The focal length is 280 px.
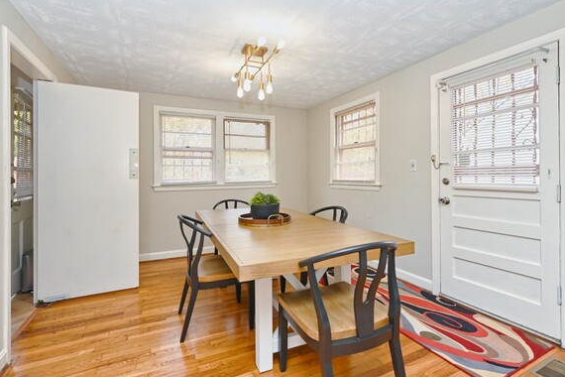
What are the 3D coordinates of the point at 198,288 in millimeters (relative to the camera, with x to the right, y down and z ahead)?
(-602, 708, 1971)

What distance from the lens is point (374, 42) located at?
2.46 metres

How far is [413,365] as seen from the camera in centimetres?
178

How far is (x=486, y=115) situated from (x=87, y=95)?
11.9ft

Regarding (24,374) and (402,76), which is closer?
(24,374)

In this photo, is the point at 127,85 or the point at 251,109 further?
the point at 251,109

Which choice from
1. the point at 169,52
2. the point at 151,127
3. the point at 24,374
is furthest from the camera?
the point at 151,127

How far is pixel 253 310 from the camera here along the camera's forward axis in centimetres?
215

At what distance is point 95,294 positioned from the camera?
2716 mm

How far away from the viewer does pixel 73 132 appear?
2.53m

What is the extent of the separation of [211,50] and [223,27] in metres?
0.43

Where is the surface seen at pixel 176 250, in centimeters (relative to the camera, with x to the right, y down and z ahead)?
(-156, 90, 402)

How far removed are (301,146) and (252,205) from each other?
2856mm

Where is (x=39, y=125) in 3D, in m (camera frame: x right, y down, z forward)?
(-2.21, -0.57, 2.40)

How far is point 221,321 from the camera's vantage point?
2264 mm

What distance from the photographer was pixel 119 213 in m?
2.76

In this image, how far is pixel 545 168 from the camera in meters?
2.06

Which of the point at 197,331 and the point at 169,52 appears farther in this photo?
the point at 169,52

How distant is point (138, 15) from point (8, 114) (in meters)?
1.10

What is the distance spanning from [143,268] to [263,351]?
2.52 meters

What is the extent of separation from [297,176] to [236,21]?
3.08m

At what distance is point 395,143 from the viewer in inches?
127

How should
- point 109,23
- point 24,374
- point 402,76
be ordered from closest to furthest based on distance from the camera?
point 24,374 → point 109,23 → point 402,76
